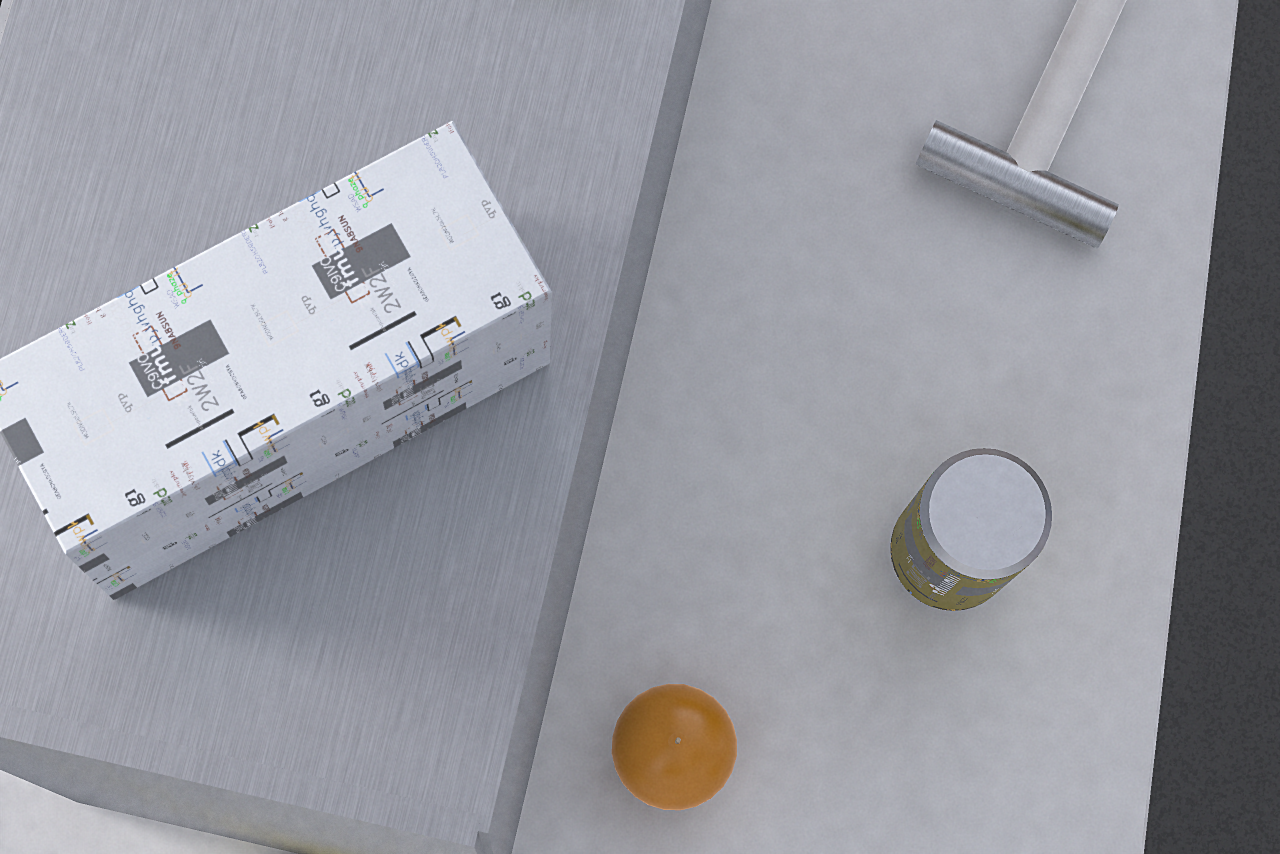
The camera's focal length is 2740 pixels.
how far is the box at x=274, y=362 from the can at x=971, y=529 in real life -> 0.58 m
how far is the hammer at x=1038, y=138 from the spot at pixel x=952, y=381 in real life -> 0.14 m
how far is the spot at pixel x=49, y=410 from the spot at pixel x=1107, y=837 in real life -> 0.77 m
